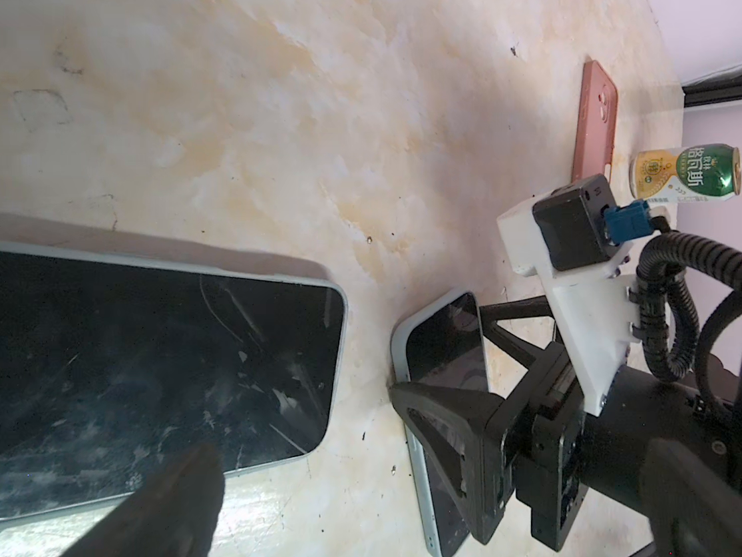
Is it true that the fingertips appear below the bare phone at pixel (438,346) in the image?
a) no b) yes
b

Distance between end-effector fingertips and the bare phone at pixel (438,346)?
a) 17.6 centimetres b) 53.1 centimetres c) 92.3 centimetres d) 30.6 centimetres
a

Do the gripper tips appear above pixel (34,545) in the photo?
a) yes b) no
a

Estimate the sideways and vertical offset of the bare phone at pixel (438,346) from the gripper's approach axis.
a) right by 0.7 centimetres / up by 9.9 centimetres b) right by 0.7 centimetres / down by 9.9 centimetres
b

